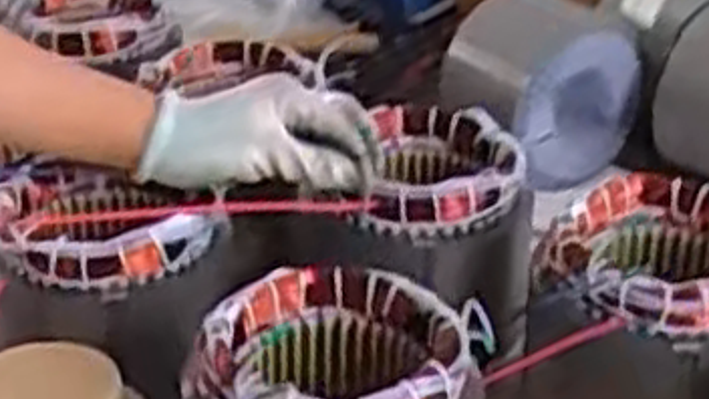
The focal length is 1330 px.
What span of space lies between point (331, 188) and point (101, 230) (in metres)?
0.146

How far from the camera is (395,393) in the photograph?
653 mm

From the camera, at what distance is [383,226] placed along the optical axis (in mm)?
870

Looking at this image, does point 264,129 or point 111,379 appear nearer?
point 111,379

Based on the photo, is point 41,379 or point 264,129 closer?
point 41,379

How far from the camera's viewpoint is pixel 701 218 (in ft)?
2.807

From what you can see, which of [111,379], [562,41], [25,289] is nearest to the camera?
[111,379]

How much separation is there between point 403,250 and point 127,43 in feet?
1.378

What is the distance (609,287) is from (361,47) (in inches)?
32.29

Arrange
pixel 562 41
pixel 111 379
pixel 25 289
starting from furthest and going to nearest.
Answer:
1. pixel 562 41
2. pixel 25 289
3. pixel 111 379

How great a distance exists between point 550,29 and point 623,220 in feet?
1.238

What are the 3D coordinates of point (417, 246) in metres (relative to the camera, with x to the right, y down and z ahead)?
(0.042, 0.031, 0.878)

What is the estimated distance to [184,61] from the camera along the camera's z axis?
1.083m

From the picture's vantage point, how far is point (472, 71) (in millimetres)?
1218

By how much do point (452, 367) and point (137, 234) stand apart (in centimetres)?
23.7

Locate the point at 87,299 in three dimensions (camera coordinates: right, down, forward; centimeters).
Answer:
(-16.2, 6.0, 81.1)

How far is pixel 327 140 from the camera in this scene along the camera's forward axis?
835 mm

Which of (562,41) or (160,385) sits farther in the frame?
(562,41)

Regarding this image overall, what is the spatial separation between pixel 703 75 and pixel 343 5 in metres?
0.545

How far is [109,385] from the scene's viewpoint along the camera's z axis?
28.50 inches

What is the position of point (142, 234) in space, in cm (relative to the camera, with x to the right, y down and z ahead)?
(-13.0, 2.2, 81.8)

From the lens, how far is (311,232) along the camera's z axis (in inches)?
34.00

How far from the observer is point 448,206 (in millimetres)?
863
